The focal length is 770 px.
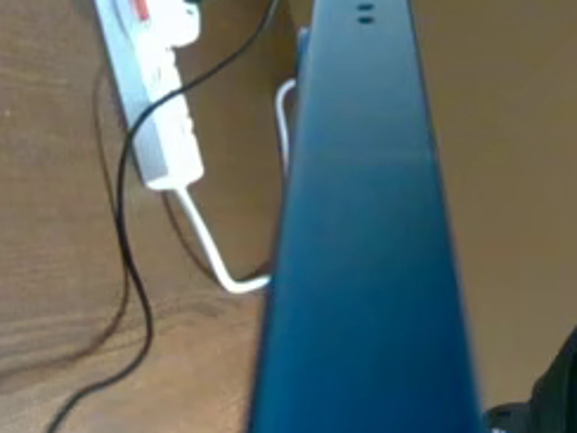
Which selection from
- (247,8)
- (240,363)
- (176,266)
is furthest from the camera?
(247,8)

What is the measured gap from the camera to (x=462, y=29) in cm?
93.6

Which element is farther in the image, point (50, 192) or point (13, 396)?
point (50, 192)

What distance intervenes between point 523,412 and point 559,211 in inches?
25.71

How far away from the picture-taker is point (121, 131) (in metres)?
0.584

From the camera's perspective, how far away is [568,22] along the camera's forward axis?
2.908 feet

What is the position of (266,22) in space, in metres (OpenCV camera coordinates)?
(-0.023, -0.223, 0.923)

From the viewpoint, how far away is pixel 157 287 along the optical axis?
1.862 feet

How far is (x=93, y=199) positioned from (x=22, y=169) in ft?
0.212

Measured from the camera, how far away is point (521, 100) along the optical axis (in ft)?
2.962

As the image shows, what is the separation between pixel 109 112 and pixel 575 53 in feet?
1.850

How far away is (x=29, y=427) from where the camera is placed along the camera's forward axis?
0.418 meters

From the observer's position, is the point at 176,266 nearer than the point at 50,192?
No

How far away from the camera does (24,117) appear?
19.29 inches

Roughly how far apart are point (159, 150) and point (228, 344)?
0.168 m

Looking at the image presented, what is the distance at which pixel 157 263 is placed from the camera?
57.7 centimetres

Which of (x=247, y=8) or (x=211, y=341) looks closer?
(x=211, y=341)

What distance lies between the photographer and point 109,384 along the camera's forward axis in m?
0.489

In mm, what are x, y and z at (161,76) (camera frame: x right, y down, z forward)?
(-94, -104, 607)

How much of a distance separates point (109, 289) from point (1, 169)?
105 millimetres

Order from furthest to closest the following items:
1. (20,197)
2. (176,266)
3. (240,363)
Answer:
(240,363) → (176,266) → (20,197)

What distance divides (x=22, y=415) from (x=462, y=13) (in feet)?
2.367

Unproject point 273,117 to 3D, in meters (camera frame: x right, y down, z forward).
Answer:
(-0.015, -0.108, 0.868)
